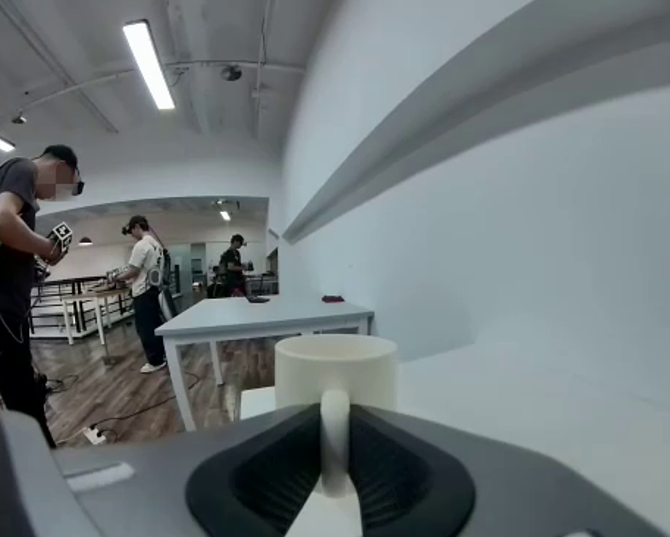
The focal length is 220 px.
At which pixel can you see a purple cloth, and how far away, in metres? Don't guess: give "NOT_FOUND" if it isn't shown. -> NOT_FOUND
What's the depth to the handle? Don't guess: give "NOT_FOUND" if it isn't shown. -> 0.09 m
